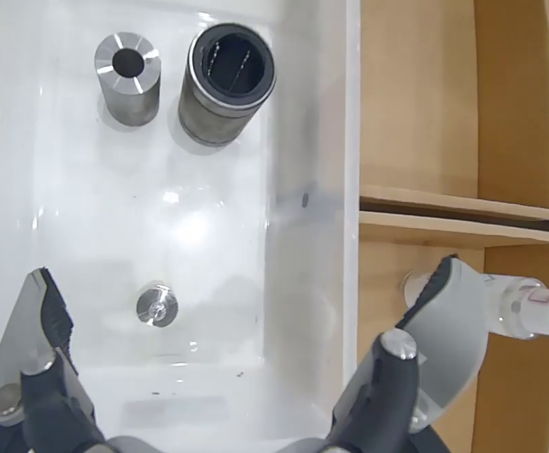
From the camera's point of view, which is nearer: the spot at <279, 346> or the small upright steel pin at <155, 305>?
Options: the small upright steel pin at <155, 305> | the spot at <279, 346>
the small upright steel pin at <155, 305>
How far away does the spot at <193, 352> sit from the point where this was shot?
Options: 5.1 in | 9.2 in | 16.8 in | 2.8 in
9.2 in
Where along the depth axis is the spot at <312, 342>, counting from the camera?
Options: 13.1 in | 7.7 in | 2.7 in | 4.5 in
7.7 in
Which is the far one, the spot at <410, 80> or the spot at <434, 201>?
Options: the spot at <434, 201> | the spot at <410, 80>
the spot at <410, 80>
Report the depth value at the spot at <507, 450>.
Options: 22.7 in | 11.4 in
11.4 in
